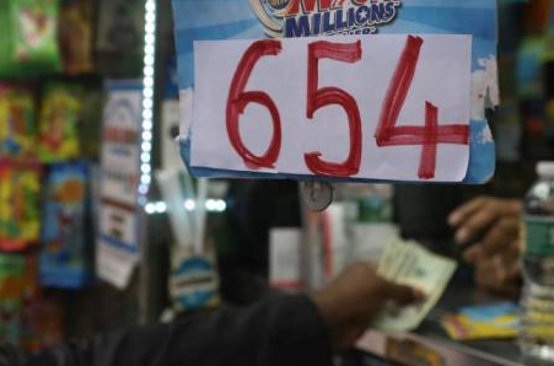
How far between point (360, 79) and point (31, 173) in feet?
8.80

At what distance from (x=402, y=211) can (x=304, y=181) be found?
1295 mm

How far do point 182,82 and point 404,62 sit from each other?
0.22 meters

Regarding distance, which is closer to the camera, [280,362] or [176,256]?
[280,362]

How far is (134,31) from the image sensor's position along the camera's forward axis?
9.23 ft

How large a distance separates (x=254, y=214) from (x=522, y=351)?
87 centimetres

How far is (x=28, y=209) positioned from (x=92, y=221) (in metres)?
0.24

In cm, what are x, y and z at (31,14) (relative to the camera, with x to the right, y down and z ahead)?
(-87, -60, 317)

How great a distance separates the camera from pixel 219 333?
5.04 feet

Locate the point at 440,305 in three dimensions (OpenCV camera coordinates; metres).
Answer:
(0.31, 0.23, 1.79)

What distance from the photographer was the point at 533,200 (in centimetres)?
169

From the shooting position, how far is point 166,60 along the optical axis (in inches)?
85.7

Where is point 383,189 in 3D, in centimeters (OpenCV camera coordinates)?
(22, 1, 198)

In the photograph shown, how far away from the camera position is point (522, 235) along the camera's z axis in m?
1.58

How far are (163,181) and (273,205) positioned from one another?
28 centimetres

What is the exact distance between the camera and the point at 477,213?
181cm

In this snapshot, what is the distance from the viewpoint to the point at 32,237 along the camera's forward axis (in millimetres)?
3234

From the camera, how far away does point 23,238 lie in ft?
10.6

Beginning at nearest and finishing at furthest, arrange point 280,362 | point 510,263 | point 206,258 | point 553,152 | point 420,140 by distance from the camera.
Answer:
point 420,140
point 280,362
point 510,263
point 206,258
point 553,152

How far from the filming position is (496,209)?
71.0 inches

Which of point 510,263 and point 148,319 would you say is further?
point 148,319

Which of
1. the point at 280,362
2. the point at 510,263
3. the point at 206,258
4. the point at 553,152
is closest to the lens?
the point at 280,362

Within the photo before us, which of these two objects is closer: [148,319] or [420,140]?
[420,140]
